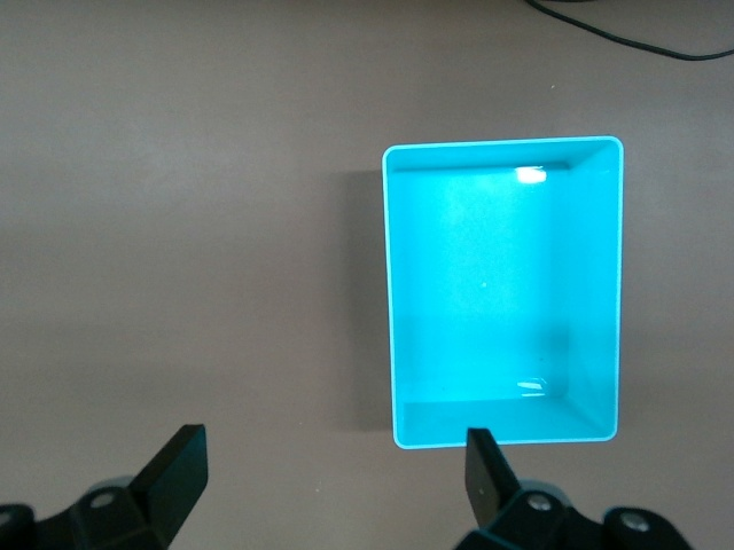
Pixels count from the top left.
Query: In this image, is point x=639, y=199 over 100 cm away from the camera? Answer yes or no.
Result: no
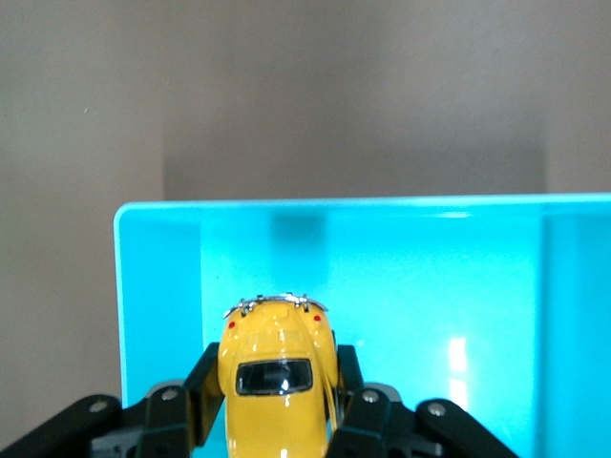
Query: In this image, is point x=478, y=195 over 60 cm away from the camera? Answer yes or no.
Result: no
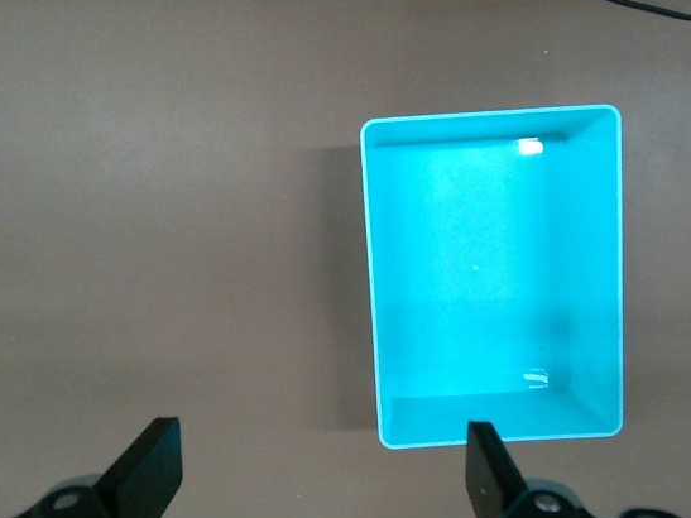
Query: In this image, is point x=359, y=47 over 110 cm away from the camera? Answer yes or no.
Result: no
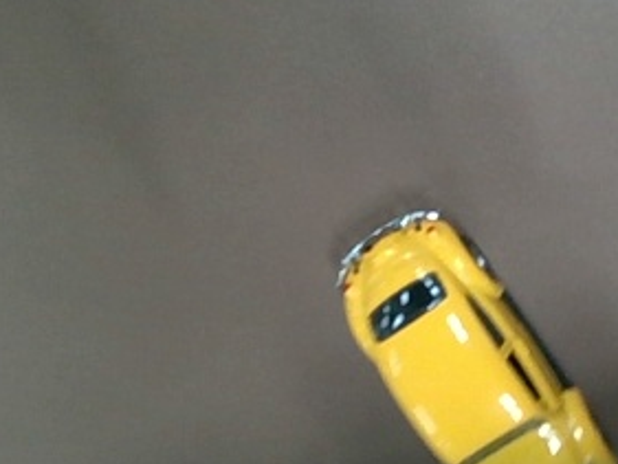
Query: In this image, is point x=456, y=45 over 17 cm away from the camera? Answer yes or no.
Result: yes
